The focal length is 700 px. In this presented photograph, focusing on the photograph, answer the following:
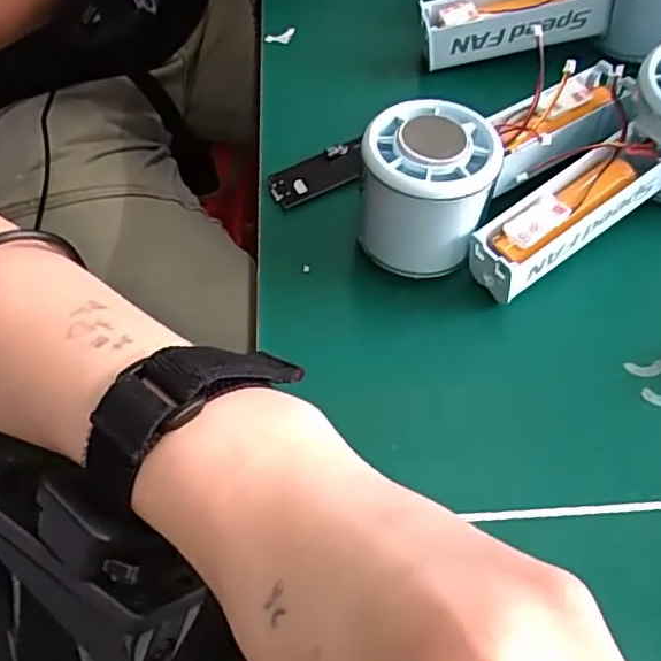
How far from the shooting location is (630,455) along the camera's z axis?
0.906ft

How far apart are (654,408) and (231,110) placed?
59.3cm

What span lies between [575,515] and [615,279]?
4.56 inches

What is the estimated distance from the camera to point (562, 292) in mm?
318

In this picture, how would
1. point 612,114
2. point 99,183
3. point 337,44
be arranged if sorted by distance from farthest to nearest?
point 99,183, point 337,44, point 612,114

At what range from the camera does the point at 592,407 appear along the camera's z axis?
28.9cm

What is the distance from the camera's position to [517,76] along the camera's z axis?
0.41m

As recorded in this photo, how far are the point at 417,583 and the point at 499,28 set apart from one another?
0.33 m

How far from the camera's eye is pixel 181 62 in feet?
2.20

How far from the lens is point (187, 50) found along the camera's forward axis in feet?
2.23

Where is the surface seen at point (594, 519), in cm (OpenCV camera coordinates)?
(10.0, 7.1, 26.3)

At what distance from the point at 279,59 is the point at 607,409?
29.1 cm

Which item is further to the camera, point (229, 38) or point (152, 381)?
point (229, 38)

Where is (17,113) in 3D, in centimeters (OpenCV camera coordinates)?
(-27.5, -19.1, 61.3)

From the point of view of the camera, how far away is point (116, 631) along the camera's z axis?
19.1 centimetres

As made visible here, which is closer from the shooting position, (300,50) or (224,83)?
(300,50)

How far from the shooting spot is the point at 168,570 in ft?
0.69

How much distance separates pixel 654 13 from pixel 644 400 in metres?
0.22

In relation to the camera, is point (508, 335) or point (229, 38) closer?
point (508, 335)

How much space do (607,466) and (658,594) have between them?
49 millimetres

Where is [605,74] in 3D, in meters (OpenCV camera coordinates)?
(0.139, -0.129, 0.352)

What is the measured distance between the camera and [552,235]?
0.972ft

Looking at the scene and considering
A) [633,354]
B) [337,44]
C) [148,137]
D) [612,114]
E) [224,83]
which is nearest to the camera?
[633,354]
